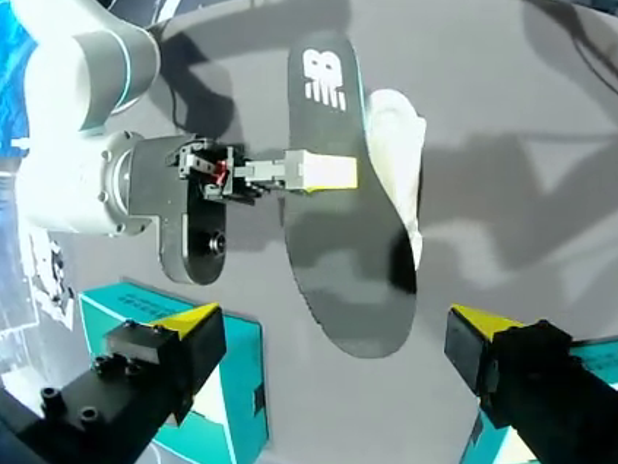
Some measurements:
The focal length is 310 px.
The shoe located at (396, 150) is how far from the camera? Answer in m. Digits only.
0.352
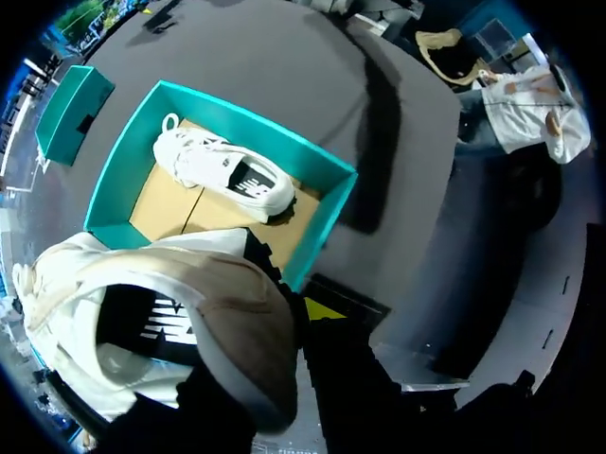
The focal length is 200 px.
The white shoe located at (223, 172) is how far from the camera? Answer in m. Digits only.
0.259
